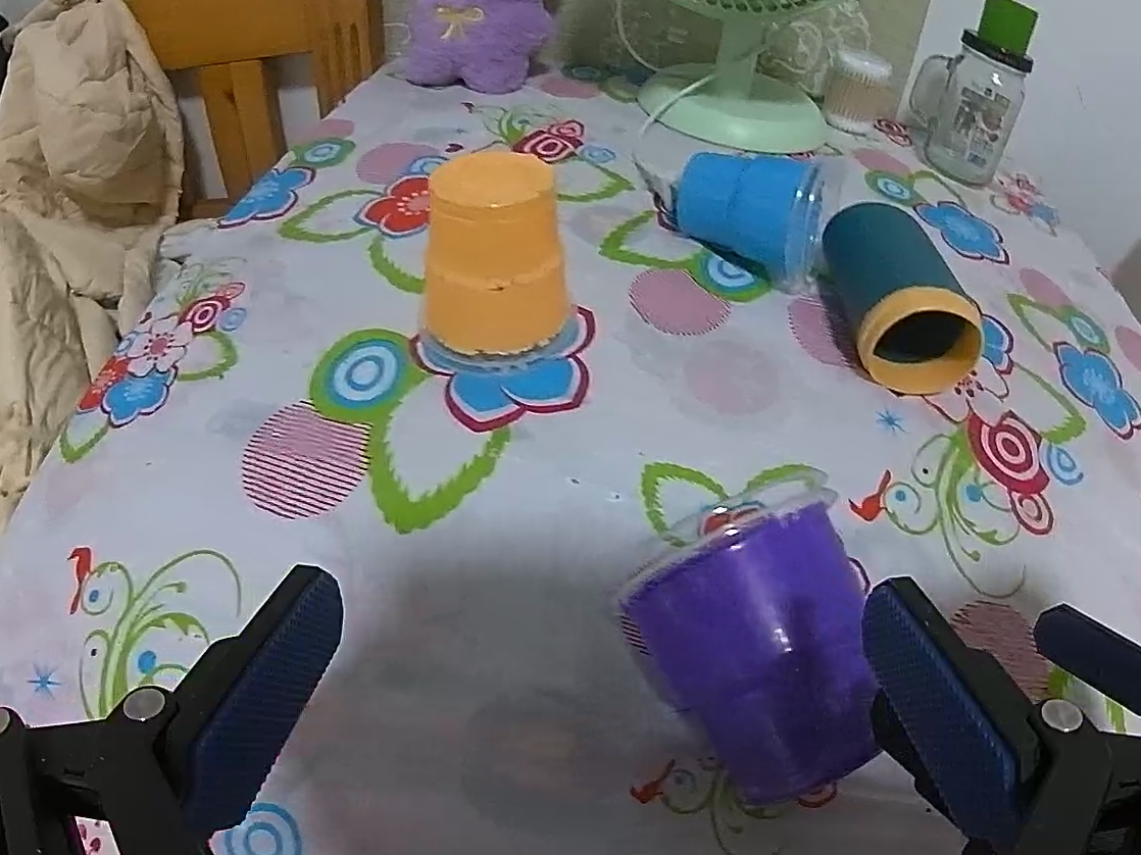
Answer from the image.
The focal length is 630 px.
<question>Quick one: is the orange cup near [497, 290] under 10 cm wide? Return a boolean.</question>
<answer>True</answer>
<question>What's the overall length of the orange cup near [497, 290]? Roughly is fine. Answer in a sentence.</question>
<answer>I'd guess 9 cm.</answer>
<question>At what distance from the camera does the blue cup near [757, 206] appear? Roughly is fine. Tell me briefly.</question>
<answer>Looks like 31 cm.</answer>
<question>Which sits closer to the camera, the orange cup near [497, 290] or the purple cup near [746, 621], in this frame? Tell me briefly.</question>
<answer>Should be the purple cup.</answer>
